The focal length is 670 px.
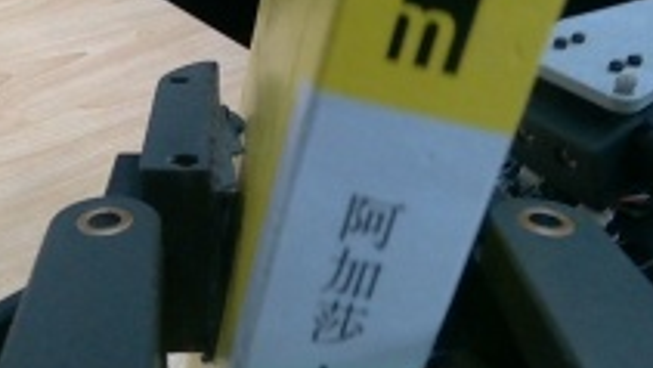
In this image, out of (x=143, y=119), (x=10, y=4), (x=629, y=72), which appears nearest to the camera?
(x=629, y=72)

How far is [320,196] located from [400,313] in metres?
0.01

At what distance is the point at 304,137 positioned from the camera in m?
0.07

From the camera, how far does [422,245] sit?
0.228 feet

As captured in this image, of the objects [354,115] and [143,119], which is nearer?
[354,115]

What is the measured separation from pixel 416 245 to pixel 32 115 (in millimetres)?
366

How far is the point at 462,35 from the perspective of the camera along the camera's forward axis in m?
0.06

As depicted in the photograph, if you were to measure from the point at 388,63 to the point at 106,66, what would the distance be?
439mm

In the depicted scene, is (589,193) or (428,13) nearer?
(428,13)

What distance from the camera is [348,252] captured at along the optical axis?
6.9 cm

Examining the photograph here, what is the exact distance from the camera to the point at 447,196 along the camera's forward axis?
2.68 inches

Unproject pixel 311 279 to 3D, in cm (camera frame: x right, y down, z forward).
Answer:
(-0.2, 1.0, 6.9)

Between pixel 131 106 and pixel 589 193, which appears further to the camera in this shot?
pixel 131 106

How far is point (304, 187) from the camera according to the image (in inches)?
2.62

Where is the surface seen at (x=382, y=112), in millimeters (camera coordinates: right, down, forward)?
(5, -7, 64)

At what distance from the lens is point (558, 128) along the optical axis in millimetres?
228

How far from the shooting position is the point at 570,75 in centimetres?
22.5

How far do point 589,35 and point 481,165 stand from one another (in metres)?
0.20

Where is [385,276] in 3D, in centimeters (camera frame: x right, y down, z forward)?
(0.6, 0.9, 7.0)

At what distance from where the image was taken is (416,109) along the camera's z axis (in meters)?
0.07

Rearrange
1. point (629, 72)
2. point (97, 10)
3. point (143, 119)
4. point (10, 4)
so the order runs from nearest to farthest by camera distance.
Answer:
point (629, 72) → point (143, 119) → point (10, 4) → point (97, 10)

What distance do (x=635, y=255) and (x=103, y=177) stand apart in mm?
262

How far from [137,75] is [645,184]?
0.35 m
